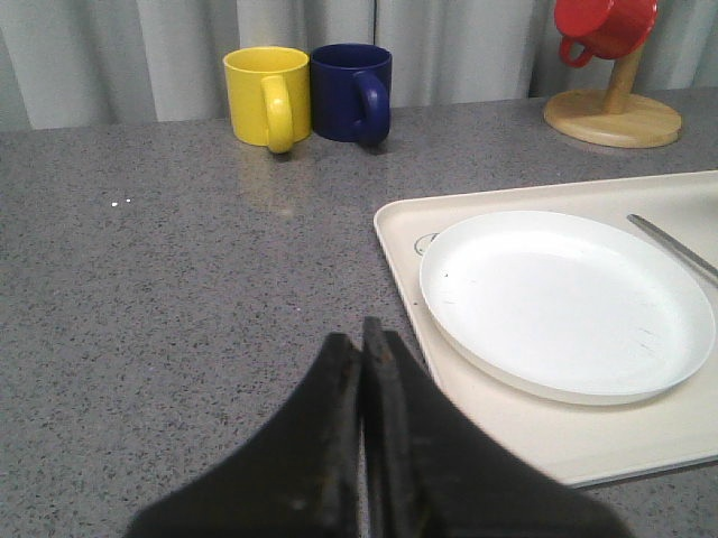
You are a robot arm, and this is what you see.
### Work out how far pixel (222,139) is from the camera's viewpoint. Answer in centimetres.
60.3

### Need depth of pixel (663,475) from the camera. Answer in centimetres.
27.9

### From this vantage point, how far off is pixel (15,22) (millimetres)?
557

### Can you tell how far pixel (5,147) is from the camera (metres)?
0.582

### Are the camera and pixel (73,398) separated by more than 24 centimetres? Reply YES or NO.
YES

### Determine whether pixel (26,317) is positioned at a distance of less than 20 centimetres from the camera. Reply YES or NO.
NO

